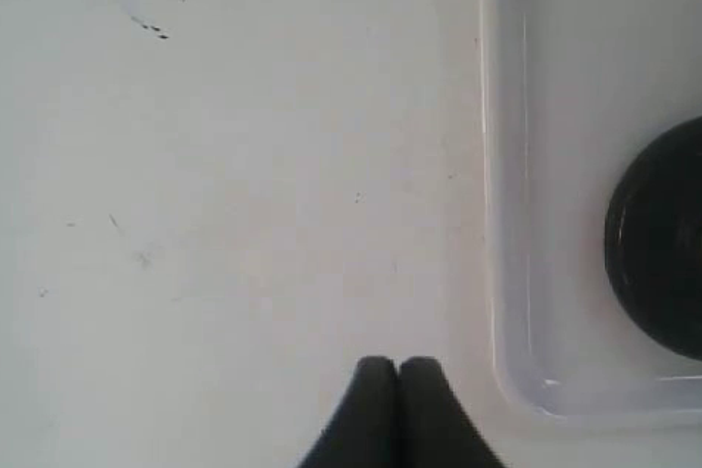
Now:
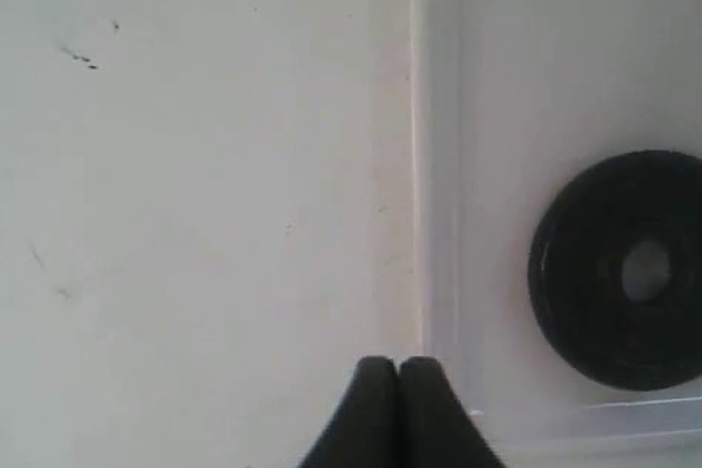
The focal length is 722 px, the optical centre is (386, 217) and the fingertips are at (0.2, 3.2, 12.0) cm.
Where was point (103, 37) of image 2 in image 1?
[171, 6]
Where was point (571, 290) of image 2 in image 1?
[650, 259]
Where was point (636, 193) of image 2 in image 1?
out of view
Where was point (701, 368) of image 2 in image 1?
out of view
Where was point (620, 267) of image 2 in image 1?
out of view
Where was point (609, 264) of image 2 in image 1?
[691, 231]
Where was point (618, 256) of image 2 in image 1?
[700, 224]
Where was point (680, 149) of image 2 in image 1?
out of view
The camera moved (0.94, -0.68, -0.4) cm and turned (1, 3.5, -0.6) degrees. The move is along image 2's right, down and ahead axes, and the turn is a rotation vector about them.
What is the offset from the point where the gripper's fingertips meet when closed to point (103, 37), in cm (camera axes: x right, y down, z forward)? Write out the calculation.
Same point in image 1: (171, 6)
Lens distortion: small, but the parallax is too slight for a reliable depth
Depth by eye ≈ 25.6 cm
Right of the camera ≈ -9.9 cm
Down from the camera ≈ -6.3 cm
From the fingertips = (right, down, depth) − fingertips = (-9.9, -6.3, 25.6) − (0.2, 3.2, 12.0) = (-10.1, -9.5, 13.6) cm
Between the fingers? no
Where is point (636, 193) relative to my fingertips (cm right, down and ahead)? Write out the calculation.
Same point in image 1: out of view, so can't triangulate
Depth by eye ≈ 27.0 cm
Right of the camera = (x − centre x) × depth / focal length = (636 − 386) × 27.0 / 722 = 9.3 cm
Down from the camera = (y − centre y) × depth / focal length = (193 − 217) × 27.0 / 722 = -0.9 cm
From the fingertips = (right, down, depth) − fingertips = (9.3, -0.9, 27.0) − (0.2, 3.2, 12.0) = (9.1, -4.1, 15.0) cm
Between the fingers? no
